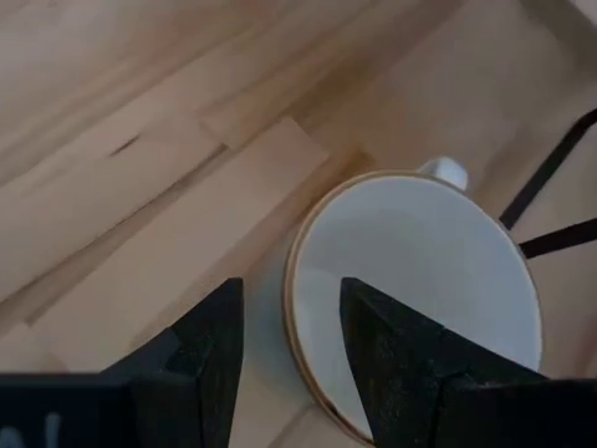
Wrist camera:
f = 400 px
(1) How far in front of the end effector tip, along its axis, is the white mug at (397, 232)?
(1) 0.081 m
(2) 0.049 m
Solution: 1
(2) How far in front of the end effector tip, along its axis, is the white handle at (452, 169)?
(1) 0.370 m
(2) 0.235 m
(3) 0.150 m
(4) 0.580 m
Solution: 3
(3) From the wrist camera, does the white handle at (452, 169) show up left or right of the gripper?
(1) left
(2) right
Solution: 2
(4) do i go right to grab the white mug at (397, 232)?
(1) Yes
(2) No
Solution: 1
